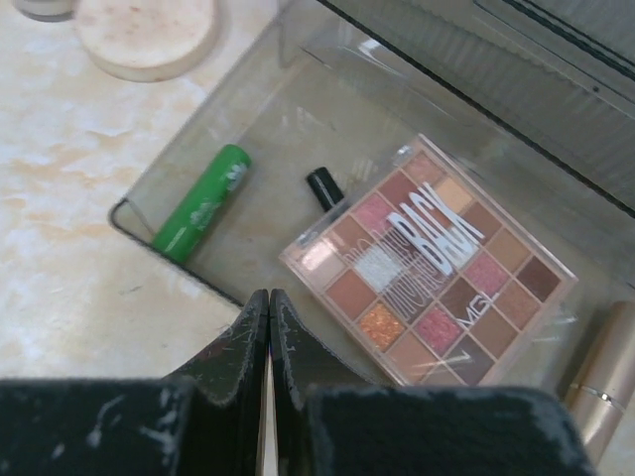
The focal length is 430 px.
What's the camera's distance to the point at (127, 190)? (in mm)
232 mm.

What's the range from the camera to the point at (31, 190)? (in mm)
228 mm.

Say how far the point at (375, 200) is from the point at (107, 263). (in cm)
14.2 cm.

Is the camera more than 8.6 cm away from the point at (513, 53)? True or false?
True.

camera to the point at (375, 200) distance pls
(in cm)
20.7 cm.

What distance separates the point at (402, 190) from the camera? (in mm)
213 mm.

